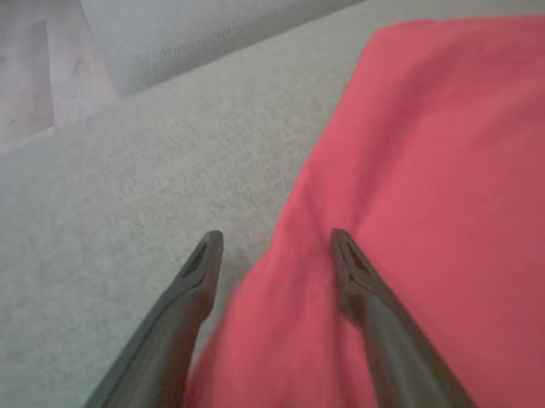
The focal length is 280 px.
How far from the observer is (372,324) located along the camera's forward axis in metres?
0.070

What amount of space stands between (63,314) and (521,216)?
16.8cm

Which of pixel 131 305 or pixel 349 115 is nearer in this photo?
pixel 131 305

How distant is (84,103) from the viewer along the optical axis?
0.922 meters

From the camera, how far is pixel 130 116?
0.604 feet

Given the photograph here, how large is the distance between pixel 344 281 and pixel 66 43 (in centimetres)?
170.1

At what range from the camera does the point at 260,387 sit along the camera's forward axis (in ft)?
0.238

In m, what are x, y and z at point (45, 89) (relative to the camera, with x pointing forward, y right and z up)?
(1.021, -0.844, 0.426)

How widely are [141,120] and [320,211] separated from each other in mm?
136

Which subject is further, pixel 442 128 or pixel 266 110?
pixel 266 110

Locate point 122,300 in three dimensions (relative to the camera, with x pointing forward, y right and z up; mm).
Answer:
(101, -56, -36)

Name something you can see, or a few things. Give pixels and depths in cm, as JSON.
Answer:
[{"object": "red garment", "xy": [480, 170], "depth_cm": 10.3}]

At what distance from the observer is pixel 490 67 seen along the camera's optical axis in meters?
0.133

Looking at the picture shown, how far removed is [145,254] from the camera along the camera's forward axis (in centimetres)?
11.1

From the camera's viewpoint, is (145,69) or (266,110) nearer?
(266,110)

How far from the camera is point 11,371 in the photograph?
9.0 centimetres

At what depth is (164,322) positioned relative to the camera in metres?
0.066

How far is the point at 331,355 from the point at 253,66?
19.5cm
